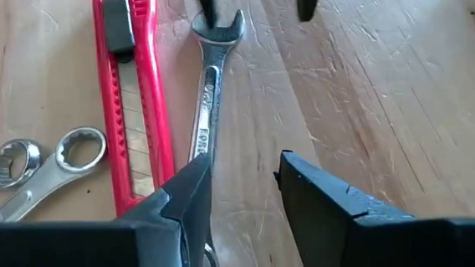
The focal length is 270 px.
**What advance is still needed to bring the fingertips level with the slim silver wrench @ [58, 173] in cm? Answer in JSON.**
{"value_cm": 0.6}

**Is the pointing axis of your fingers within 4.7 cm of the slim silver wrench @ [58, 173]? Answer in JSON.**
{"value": false}

